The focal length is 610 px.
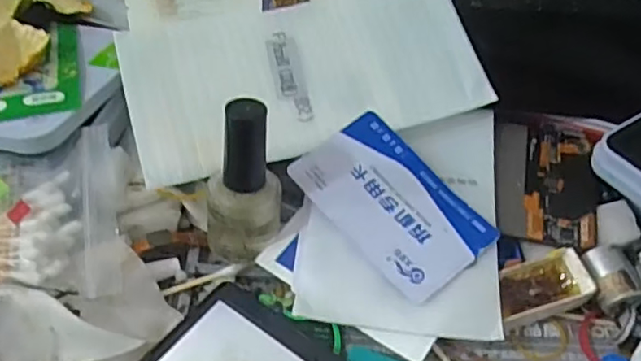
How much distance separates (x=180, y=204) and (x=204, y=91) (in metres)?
0.055

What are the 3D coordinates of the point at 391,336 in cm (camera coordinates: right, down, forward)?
(2.8, 6.2, 24.2)

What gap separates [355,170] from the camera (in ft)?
0.921

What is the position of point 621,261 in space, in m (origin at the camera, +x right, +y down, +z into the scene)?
(0.129, 0.035, 0.261)

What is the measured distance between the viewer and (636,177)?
26.4 centimetres

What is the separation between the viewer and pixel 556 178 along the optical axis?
0.963 ft

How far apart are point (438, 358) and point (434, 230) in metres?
0.054

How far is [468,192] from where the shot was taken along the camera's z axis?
0.933 feet

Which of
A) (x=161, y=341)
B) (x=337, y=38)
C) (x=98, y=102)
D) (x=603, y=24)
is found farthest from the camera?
(x=603, y=24)

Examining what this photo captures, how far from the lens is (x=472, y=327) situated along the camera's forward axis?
0.243 m

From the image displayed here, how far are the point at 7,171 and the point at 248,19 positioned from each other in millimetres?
137

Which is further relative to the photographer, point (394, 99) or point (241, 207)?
point (394, 99)

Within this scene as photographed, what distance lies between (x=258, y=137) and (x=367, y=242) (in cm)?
6.5

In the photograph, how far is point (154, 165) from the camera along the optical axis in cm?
27.3

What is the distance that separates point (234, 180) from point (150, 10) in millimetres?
118

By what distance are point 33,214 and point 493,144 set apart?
0.210 meters

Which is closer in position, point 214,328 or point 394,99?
point 214,328

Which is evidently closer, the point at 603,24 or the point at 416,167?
the point at 416,167

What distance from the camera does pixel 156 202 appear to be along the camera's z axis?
281 mm

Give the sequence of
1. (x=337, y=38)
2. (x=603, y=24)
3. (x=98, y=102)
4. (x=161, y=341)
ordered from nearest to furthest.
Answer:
(x=161, y=341) < (x=98, y=102) < (x=337, y=38) < (x=603, y=24)

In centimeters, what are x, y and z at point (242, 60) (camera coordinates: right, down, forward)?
(-3.9, -6.0, 30.3)

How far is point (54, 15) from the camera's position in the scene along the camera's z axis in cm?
33.1

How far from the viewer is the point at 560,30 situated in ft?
1.202
